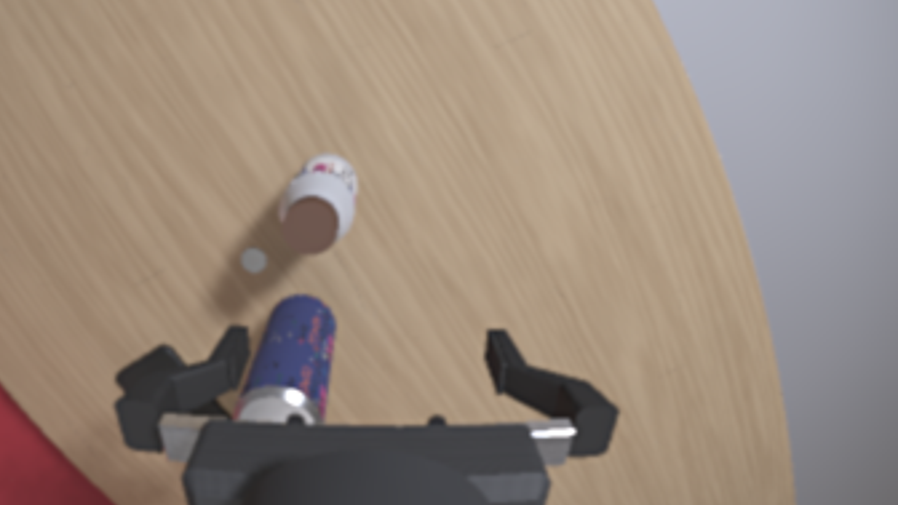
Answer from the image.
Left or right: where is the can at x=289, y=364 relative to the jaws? left
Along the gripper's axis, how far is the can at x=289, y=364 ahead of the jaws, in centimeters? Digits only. 11.1
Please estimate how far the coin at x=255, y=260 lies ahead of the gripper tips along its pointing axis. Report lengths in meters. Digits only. 0.214
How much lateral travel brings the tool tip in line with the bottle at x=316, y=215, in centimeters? left by 2.7
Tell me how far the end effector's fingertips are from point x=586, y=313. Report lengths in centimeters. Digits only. 29.6
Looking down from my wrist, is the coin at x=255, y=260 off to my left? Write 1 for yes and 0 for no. 1
